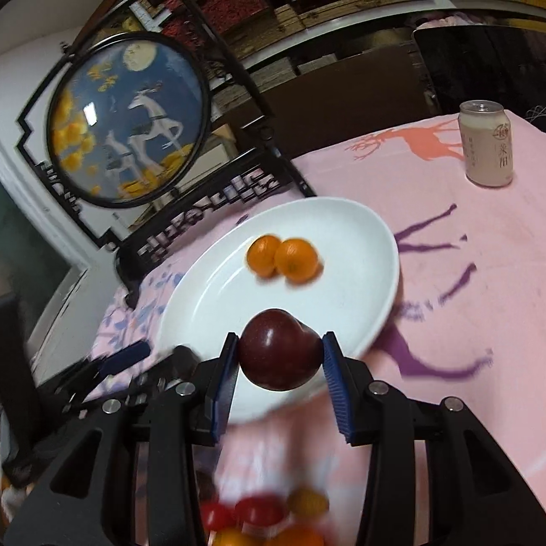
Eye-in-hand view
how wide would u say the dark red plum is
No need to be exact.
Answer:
~38 millimeters
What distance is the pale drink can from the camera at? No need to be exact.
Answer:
~175 millimeters
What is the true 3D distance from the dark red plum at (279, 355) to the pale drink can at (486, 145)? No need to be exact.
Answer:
~274 millimeters
